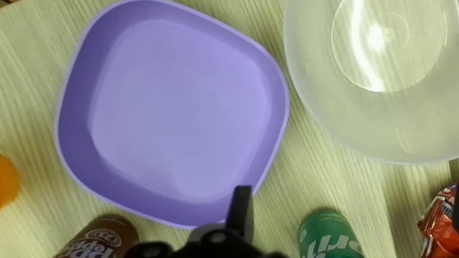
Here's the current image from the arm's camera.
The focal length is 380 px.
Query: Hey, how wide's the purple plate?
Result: 18.7cm or so.
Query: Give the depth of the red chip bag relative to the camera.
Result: It's 33.6cm away.
